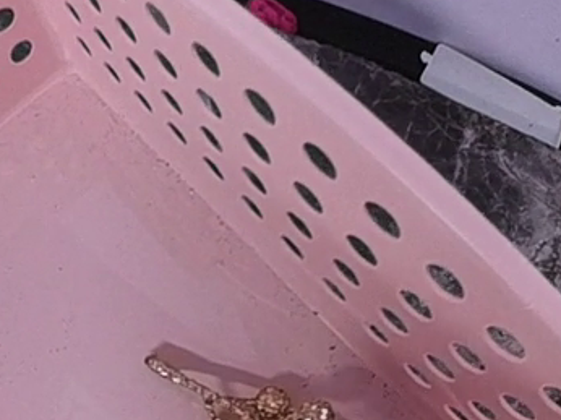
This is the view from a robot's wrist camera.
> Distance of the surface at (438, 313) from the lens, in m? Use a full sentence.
The estimated depth of the surface at (438, 313) from the camera is 0.099 m.
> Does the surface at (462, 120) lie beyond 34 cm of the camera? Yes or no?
No
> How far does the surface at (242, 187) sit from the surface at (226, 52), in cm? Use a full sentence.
The surface at (242, 187) lies at a distance from the surface at (226, 52) of about 4.9 cm.
